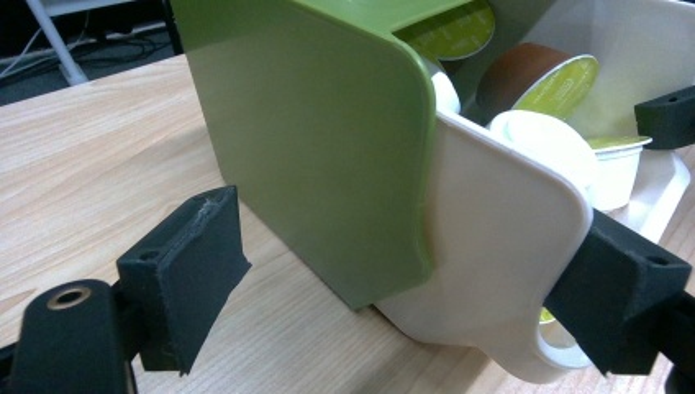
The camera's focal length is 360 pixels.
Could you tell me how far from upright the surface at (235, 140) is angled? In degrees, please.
1 degree
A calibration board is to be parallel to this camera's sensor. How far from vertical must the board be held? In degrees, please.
46 degrees
